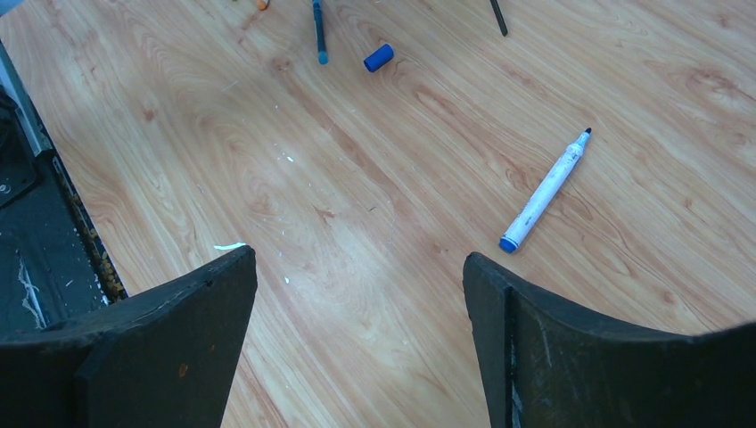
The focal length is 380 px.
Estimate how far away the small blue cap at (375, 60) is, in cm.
41.7
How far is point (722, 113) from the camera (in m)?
0.336
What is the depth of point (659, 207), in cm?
31.9
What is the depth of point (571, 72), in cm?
37.5
